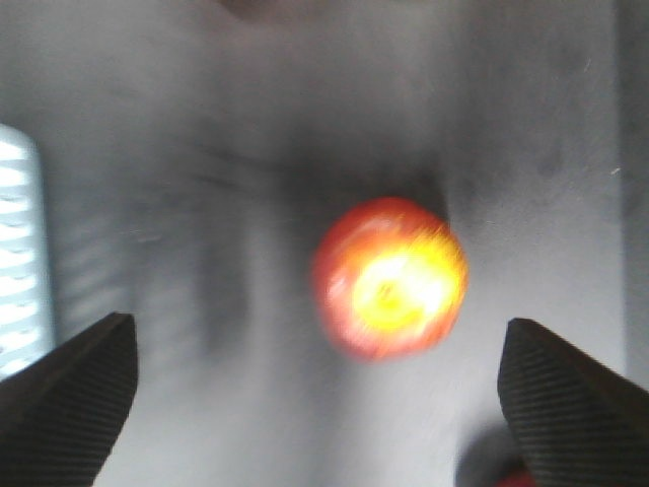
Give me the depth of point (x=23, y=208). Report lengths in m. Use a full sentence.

The distance from the camera to point (x=23, y=208) is 0.290 metres.

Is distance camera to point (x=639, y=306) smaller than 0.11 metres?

No

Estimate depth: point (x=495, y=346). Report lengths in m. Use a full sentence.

The camera is separated from point (x=495, y=346) by 0.278 metres.

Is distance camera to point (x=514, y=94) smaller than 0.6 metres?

Yes

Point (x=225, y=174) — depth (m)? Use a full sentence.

From the viewpoint of this photo, point (x=225, y=174) is 0.303 metres away.

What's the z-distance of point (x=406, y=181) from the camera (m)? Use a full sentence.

The distance between the camera and point (x=406, y=181) comes out to 0.284 metres.

